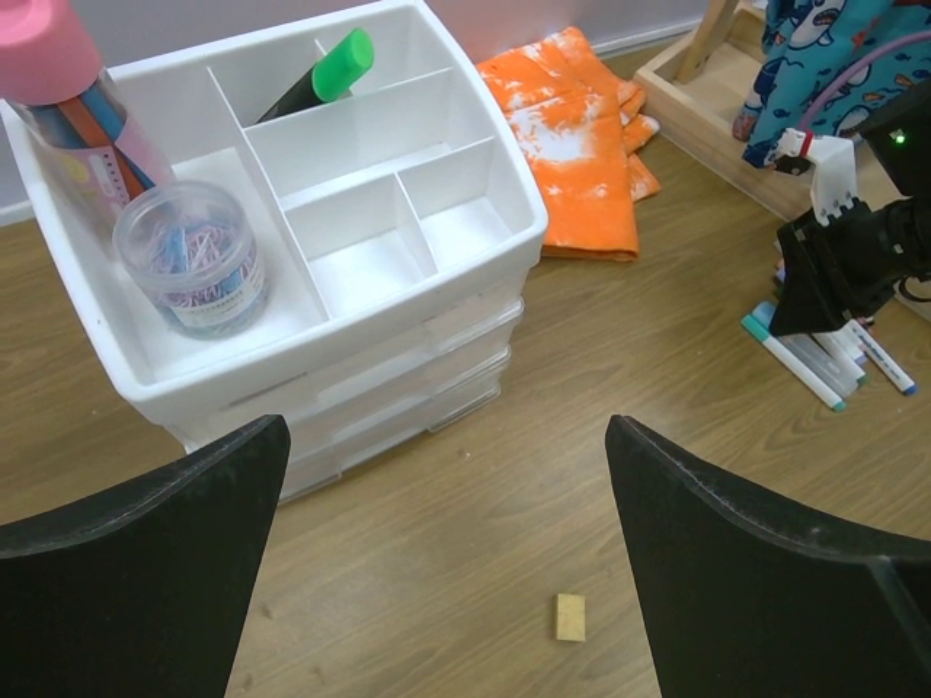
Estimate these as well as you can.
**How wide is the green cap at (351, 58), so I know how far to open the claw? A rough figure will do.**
about 2 cm

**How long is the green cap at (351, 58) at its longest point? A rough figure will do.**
about 4 cm

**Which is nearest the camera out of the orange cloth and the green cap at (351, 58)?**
the green cap

